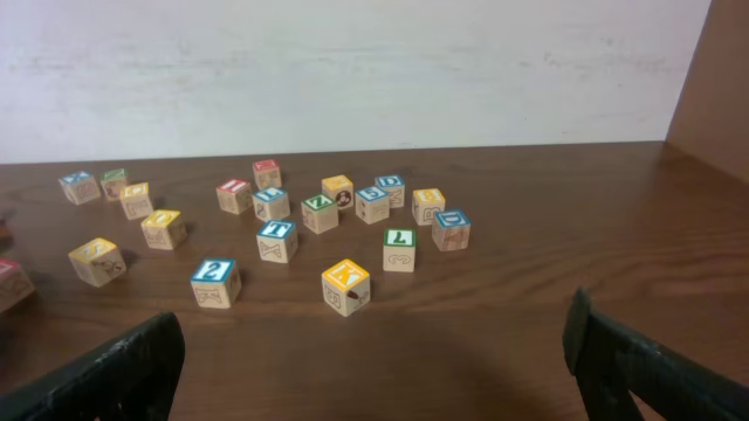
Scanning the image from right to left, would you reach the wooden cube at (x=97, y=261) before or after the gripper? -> after
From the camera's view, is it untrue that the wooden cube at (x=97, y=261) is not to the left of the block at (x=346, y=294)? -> yes
